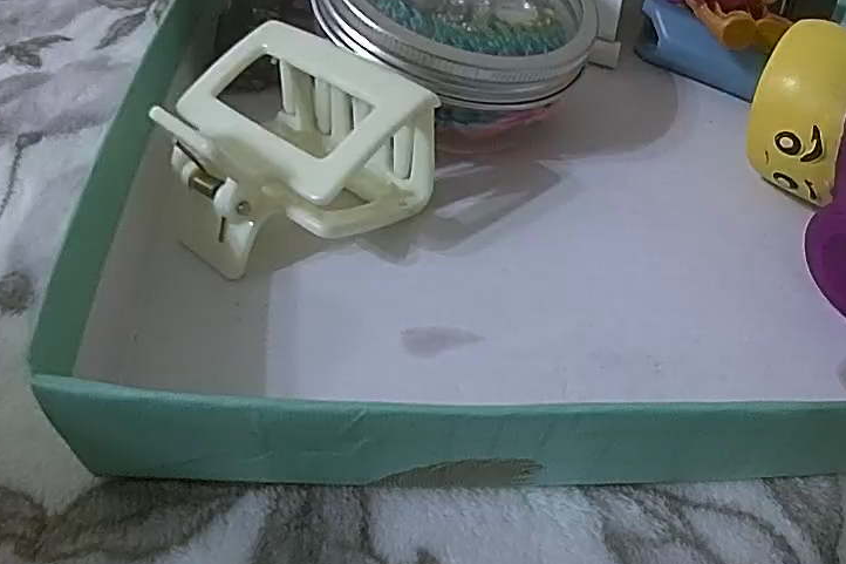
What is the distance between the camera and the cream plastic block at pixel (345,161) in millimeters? 130
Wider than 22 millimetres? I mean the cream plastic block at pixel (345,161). yes
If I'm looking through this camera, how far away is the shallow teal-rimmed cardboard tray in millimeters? 105
